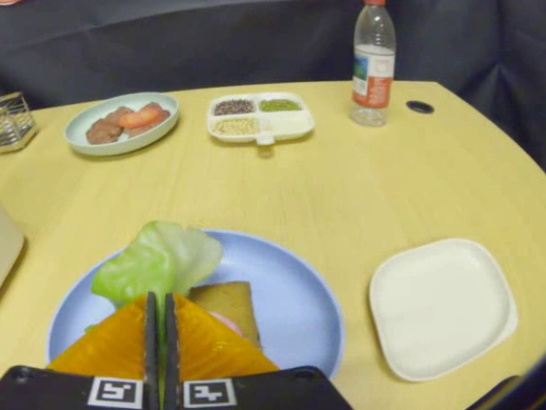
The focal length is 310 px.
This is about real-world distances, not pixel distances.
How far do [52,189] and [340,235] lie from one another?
36.2 cm

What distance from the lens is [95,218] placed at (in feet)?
0.97

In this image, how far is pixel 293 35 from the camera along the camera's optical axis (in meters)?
0.64

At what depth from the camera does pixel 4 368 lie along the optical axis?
14.2cm

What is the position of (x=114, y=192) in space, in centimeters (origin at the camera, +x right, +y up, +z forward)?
(-18.9, 1.5, 33.6)

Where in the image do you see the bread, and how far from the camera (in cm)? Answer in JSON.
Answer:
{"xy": [230, 306], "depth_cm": 20.6}

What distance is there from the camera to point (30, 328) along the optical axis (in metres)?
0.18

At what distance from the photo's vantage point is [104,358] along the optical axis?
0.08 meters

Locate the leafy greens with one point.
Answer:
(158, 260)

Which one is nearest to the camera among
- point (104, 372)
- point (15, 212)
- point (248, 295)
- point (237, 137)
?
point (104, 372)

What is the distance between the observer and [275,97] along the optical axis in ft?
1.72

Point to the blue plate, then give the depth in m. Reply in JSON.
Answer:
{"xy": [294, 295], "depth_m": 0.230}

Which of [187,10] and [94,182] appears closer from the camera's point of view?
[94,182]

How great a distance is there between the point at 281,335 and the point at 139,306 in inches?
4.80

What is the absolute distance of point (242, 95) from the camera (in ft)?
1.72

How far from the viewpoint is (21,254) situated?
0.24m

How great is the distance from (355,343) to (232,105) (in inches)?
17.76

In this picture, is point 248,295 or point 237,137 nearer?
point 248,295

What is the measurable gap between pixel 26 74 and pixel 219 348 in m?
0.90

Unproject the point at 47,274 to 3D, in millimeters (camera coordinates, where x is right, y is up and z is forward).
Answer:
(-207, -87, 231)
